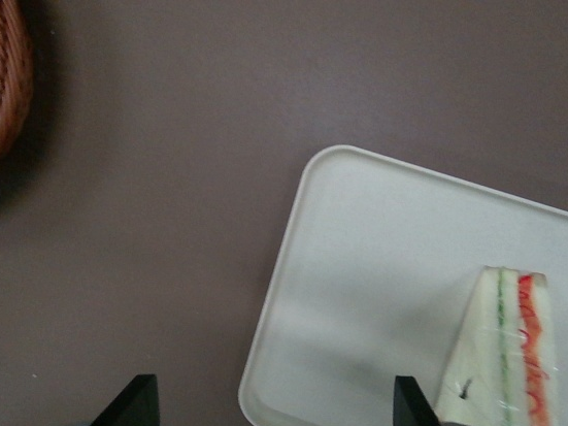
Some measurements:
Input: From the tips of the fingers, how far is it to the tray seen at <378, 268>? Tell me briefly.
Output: The distance separating the tray seen at <378, 268> from the fingertips is 19 centimeters.
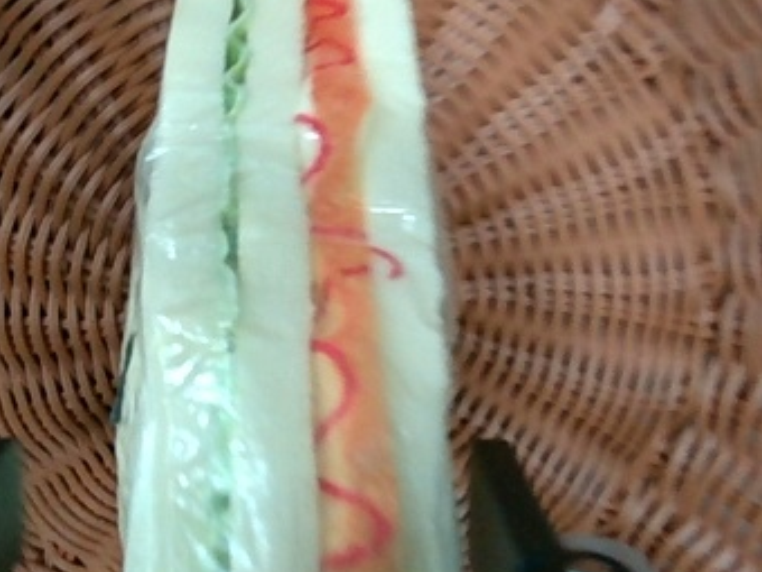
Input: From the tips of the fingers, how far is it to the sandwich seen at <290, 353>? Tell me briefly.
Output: The distance separating the sandwich seen at <290, 353> from the fingertips is 4 centimeters.
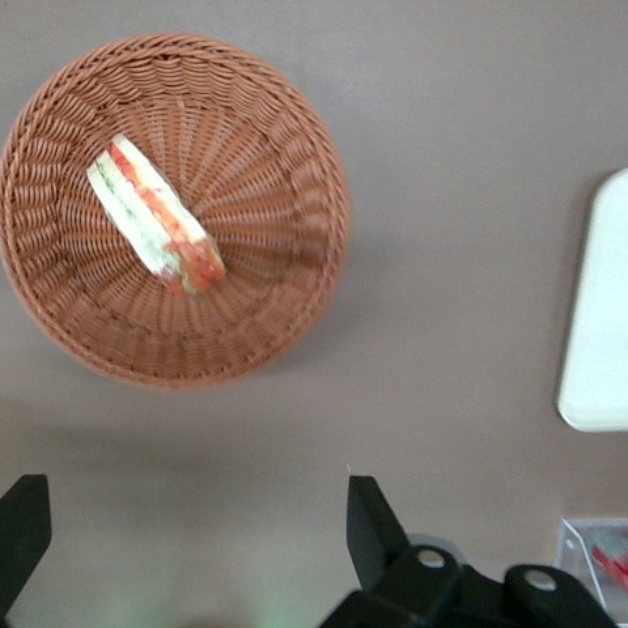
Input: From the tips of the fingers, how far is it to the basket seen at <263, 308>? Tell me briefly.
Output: The distance separating the basket seen at <263, 308> from the fingertips is 32 centimeters.
